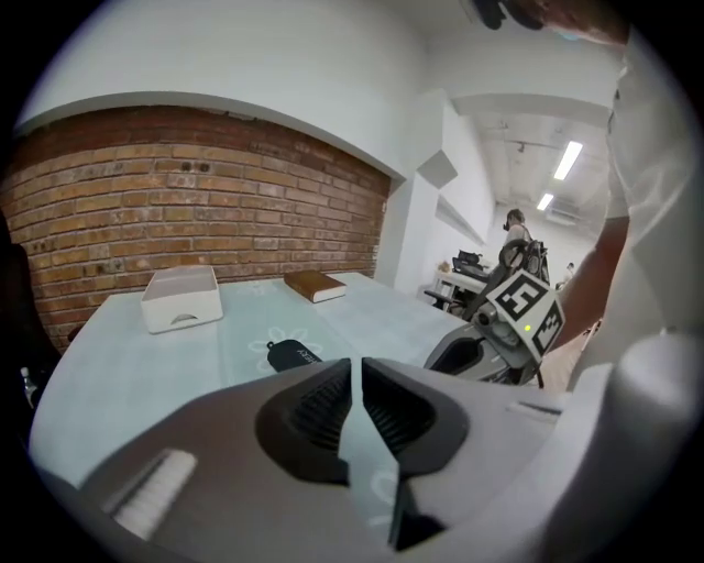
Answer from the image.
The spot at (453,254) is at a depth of two hundred forty-seven centimetres.
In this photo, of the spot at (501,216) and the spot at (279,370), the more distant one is the spot at (501,216).
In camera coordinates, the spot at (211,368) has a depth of twenty-two centimetres.
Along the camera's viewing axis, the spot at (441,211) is one hundred seventy-five centimetres out.
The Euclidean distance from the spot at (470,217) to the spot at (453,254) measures sixty-five centimetres.
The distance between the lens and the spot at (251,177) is fifty-four centimetres.
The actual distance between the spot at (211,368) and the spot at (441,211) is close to two hundred twenty-three centimetres.
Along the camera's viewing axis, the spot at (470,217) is two hundred eleven centimetres out.
